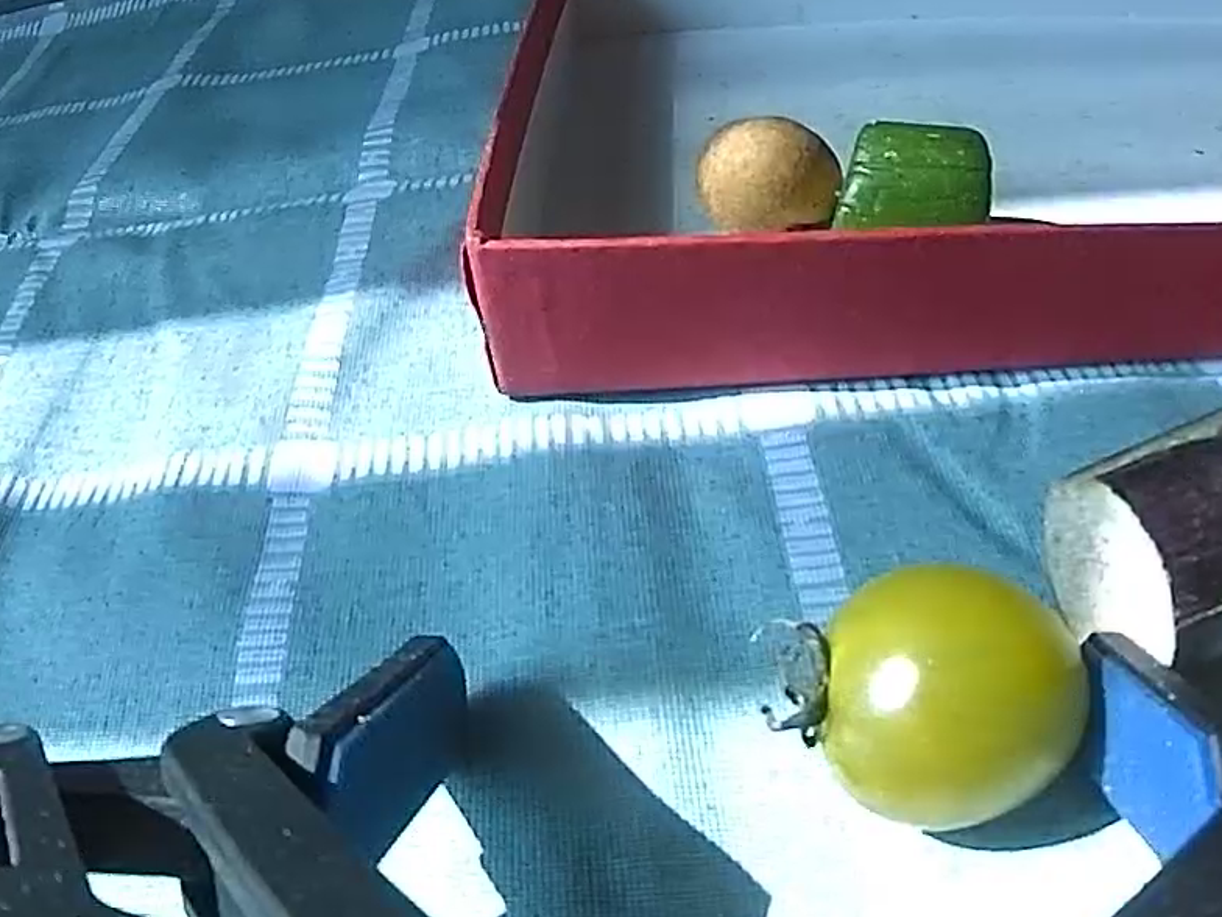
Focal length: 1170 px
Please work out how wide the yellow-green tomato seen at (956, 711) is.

3.2cm

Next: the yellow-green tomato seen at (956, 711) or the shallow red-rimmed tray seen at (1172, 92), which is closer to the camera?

the yellow-green tomato

